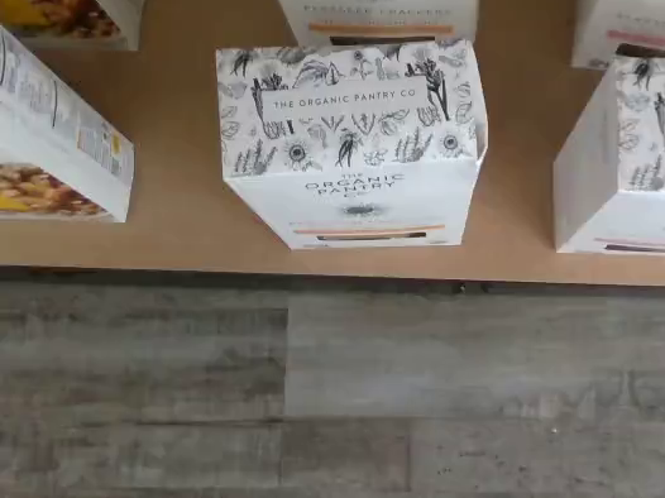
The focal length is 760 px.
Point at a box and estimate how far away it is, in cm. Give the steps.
Position in the image: (355, 145)
Edges: (223, 151), (486, 141)
Span in pixels = √((486 - 223)² + (151 - 141)²) = 263 px
Real span ≈ 12.2 cm
Depth = focal length · real span / span in pixels = 760 · 12.2 / 263 = 35.3 cm
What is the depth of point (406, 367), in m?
0.59
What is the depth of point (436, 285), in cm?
59.9
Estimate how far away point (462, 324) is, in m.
0.59
